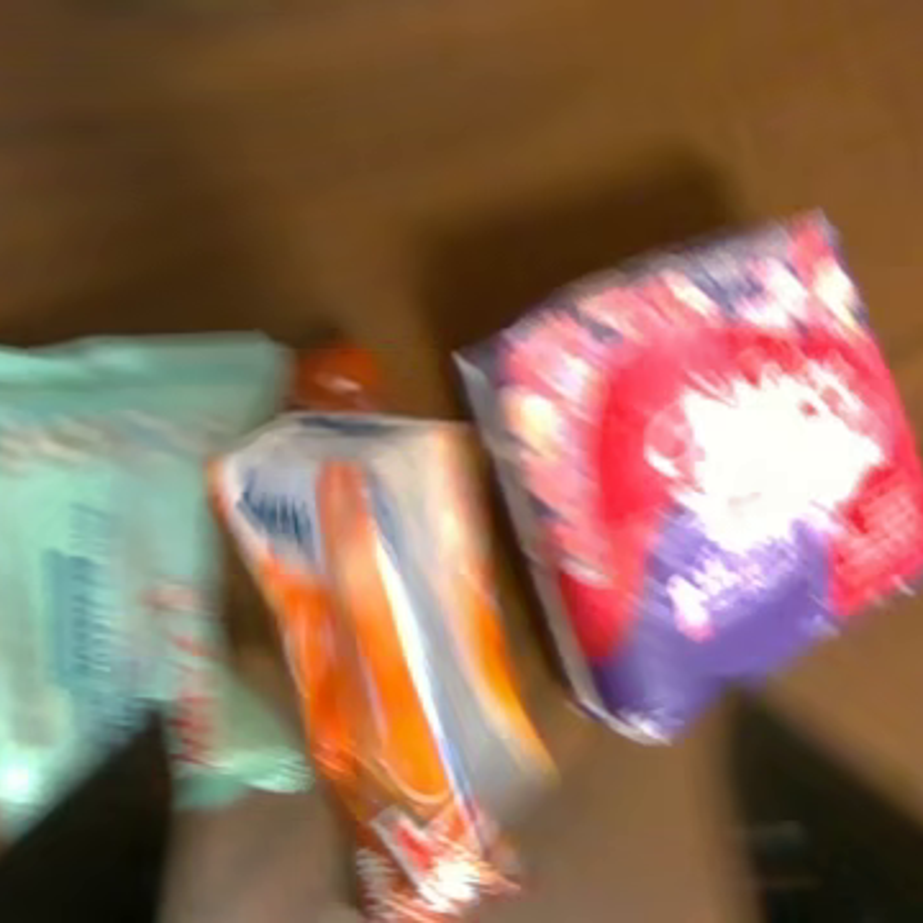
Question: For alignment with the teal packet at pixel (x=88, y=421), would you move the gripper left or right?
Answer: Left

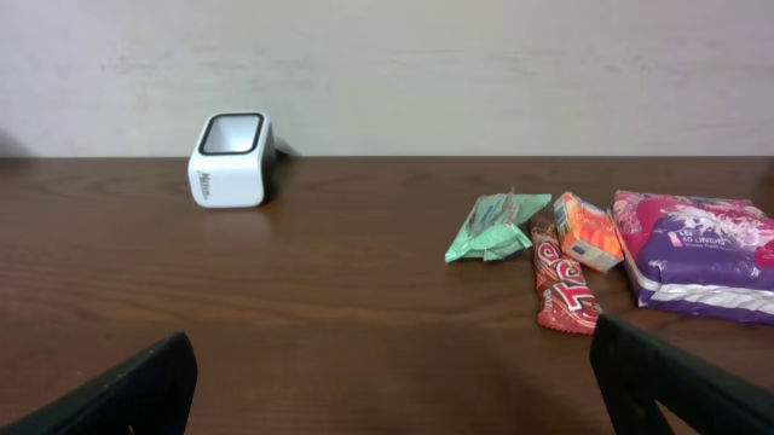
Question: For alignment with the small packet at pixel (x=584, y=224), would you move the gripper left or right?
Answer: Right

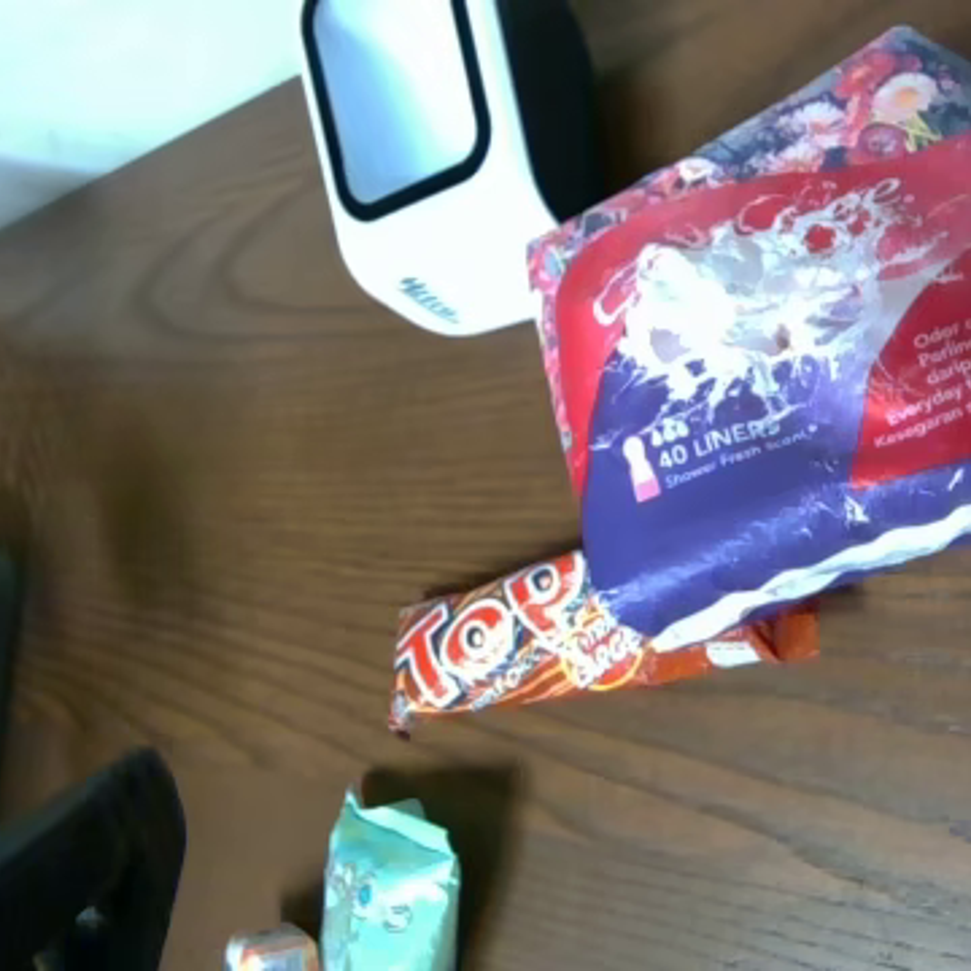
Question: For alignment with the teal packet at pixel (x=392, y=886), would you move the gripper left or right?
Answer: Left

